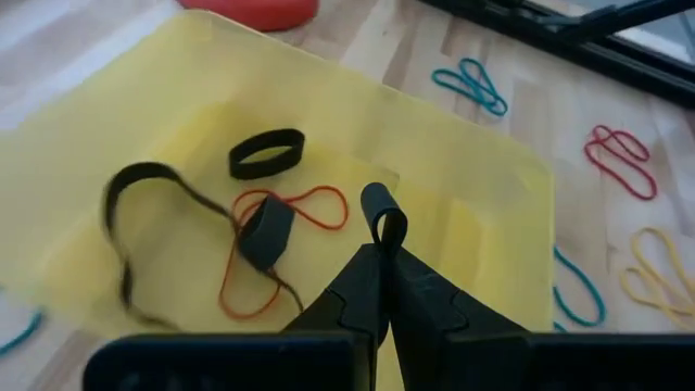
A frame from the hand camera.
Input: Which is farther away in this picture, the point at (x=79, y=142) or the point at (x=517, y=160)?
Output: point at (x=517, y=160)
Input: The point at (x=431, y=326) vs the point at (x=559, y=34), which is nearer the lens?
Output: point at (x=431, y=326)
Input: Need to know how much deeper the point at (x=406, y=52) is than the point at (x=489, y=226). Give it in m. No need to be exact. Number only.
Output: 0.11
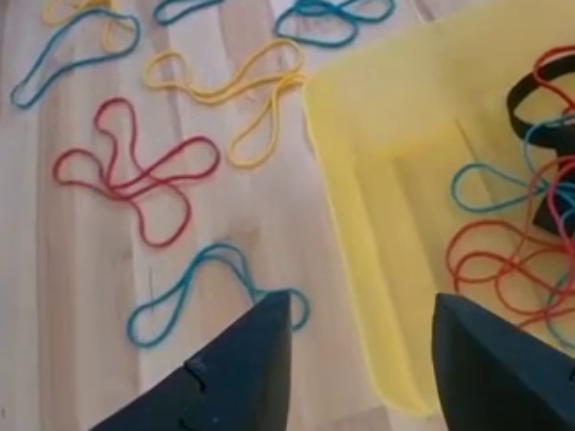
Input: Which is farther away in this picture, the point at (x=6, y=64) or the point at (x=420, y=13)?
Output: point at (x=6, y=64)
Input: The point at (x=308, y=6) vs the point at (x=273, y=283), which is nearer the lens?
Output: point at (x=273, y=283)
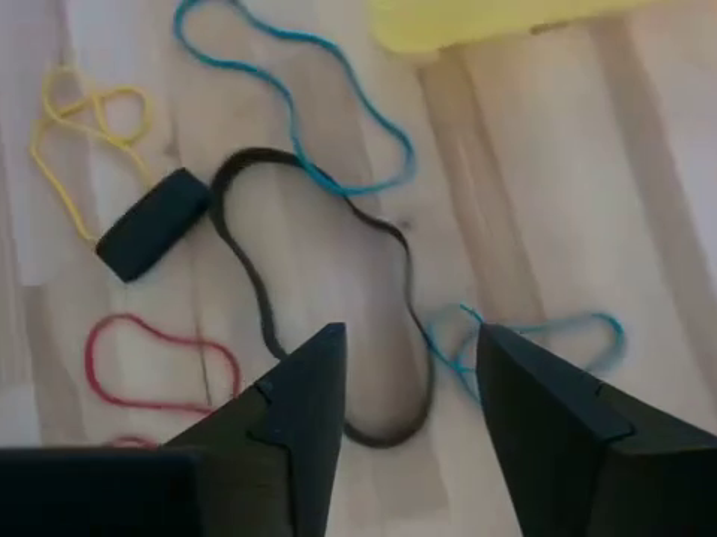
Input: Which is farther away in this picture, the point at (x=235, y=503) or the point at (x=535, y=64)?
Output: point at (x=535, y=64)
